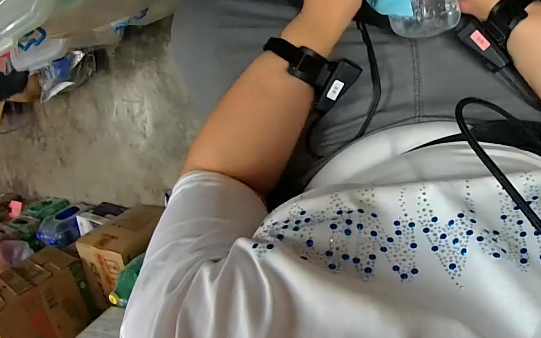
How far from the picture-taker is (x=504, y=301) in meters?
0.162

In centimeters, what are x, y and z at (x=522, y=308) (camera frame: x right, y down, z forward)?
(13.2, 8.5, 15.3)

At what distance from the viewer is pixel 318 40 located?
0.393 m

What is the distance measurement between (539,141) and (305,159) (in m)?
0.290

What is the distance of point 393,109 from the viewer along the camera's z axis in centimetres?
42.6

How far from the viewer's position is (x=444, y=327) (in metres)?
0.165

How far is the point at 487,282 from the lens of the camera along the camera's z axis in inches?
6.98

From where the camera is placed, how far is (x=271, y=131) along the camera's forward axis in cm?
42.8

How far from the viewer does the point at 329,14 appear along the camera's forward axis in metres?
0.372

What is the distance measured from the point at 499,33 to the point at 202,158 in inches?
15.46

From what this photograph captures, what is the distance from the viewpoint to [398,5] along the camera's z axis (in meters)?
0.348

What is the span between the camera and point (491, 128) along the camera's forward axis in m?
0.341

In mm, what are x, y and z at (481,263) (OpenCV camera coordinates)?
(125, 63, 189)

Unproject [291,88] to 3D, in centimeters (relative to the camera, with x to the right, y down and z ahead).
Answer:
(2.4, -9.4, 41.4)
